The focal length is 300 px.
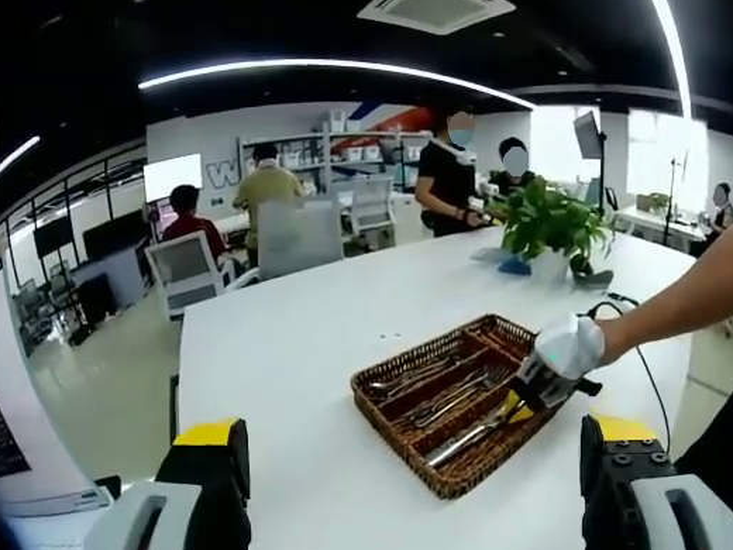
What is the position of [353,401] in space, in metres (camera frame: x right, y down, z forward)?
(-0.027, 0.215, 0.477)

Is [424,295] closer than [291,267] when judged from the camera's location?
Yes

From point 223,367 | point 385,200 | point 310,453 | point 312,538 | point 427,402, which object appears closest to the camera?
point 312,538

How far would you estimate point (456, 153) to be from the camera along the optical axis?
1459mm

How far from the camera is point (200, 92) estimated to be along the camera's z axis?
341.5 centimetres

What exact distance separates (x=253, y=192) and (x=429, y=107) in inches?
177.43

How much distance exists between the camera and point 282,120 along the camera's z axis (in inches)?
175.93

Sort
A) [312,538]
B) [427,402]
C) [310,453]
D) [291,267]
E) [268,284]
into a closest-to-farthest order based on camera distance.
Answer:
[312,538], [310,453], [427,402], [268,284], [291,267]

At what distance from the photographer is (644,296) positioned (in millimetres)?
661

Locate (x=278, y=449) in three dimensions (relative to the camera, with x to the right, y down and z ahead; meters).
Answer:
(-0.144, 0.262, 0.385)

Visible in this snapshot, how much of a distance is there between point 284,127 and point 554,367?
5.279 meters

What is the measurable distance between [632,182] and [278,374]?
18.429 ft

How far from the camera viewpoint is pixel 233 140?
4.215 meters

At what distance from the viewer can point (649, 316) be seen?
10.11 inches

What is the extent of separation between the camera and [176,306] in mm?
1696

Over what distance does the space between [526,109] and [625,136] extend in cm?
206.8

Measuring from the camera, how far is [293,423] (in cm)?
43.5

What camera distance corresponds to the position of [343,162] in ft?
16.120

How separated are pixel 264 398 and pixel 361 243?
2.696m

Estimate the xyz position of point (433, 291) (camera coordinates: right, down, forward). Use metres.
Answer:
(0.199, 0.048, 0.865)

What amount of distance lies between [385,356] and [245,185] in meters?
1.993

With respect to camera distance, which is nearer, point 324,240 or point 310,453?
point 310,453

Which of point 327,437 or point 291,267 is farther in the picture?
point 291,267
